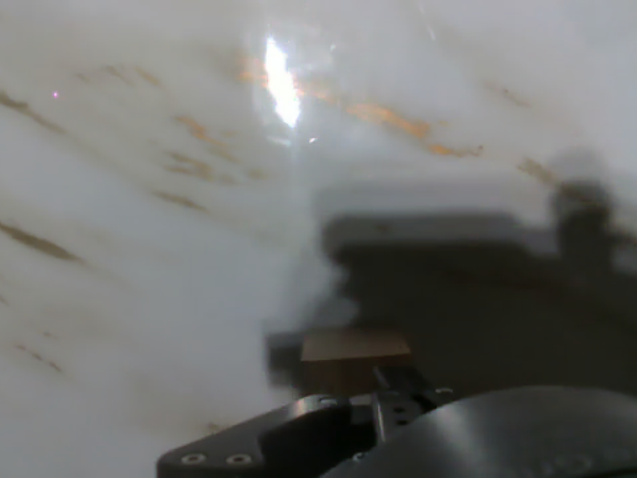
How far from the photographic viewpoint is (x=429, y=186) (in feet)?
0.997

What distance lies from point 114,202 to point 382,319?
15.2cm

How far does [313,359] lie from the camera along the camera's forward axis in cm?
27.5

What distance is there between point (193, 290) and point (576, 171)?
0.202 m

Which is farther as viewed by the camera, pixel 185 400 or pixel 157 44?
pixel 185 400

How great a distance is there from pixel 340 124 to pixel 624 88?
0.137m

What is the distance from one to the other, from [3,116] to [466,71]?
0.232 m

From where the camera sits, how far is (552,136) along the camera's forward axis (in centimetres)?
29.9

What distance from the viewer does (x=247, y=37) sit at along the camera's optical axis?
0.962 feet

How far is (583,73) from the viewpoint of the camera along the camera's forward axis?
0.967 ft

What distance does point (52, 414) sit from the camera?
1.069 feet

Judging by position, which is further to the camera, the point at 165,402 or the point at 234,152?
the point at 165,402

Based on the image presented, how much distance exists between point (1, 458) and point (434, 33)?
0.323m

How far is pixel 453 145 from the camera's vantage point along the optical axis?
301 millimetres

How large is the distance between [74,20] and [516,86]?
0.218 m

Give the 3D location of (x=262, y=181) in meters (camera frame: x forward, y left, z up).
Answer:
(0.304, 0.029, 0.029)

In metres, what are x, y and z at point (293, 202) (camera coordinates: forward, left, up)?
(0.306, 0.013, 0.019)

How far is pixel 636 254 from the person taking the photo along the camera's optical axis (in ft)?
1.009

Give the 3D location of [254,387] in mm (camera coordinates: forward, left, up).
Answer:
(322, 35, -80)

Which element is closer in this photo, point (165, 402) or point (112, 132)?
point (112, 132)

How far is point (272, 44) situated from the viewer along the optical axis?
29.4cm
